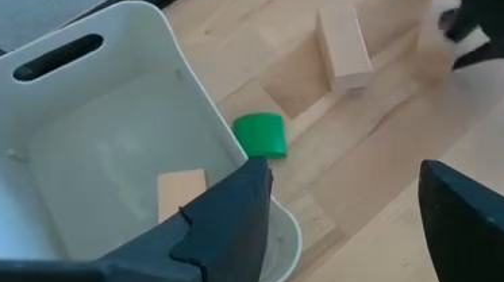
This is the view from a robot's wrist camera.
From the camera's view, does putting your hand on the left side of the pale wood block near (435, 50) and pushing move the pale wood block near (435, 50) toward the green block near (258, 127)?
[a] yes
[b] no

[b]

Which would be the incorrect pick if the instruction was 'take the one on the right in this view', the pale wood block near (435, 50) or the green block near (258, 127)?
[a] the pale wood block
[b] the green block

[b]

